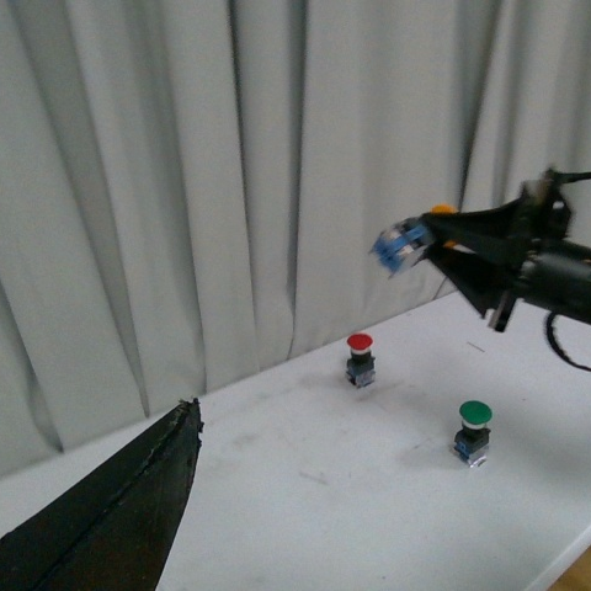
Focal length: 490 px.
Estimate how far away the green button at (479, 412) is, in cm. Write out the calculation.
Physical span ≈ 3.7 cm
Opposite edges: (459, 412), (491, 412)
Apparent span = 491 - 459 = 32 px
Distance from the camera = focal length × physical span / apparent span = 490 × 3.7 / 32 = 56.7 cm
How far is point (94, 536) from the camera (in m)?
0.066
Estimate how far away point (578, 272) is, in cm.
32.0
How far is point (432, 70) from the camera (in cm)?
72.1
